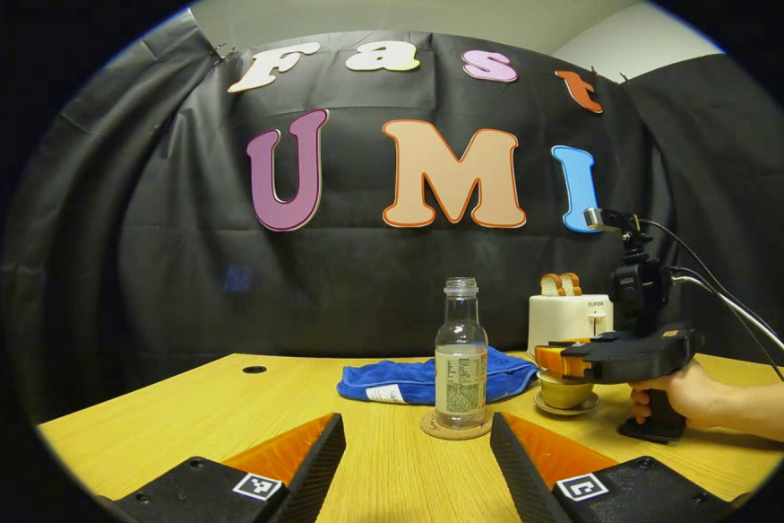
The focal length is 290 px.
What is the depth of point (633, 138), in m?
0.64
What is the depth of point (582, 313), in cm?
43.3
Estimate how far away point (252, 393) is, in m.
0.39
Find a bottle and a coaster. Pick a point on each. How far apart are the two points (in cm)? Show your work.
Bottle: at (461, 338), depth ≈ 30.7 cm
Coaster: at (453, 434), depth ≈ 28.9 cm
Offset across the image ≈ 12.6 cm
Depth offset = 30.7 - 28.9 = 1.8 cm
Distance = sqrt(offset across the image^2 + depth offset^2) = sqrt(12.6^2 + 1.8^2) = 12.7 cm
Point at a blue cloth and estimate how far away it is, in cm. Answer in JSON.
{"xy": [510, 370], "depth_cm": 44.6}
